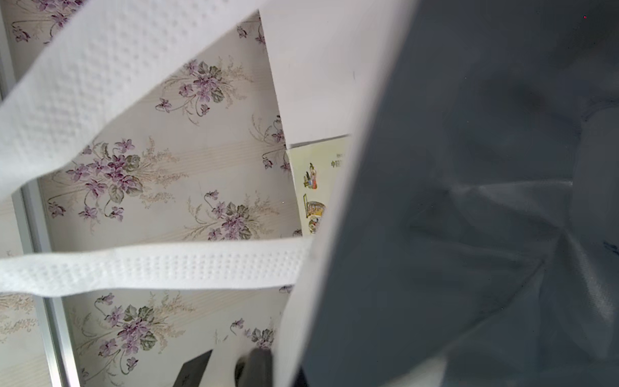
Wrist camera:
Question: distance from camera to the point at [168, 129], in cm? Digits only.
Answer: 52.7

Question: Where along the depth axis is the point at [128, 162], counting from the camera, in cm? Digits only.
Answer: 49.2

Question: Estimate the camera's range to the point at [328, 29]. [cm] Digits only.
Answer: 44.7

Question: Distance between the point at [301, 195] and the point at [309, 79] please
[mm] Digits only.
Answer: 177

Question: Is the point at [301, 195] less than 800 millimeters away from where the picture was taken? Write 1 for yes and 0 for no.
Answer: 1

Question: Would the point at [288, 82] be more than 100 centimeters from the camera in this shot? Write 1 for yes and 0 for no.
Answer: 0

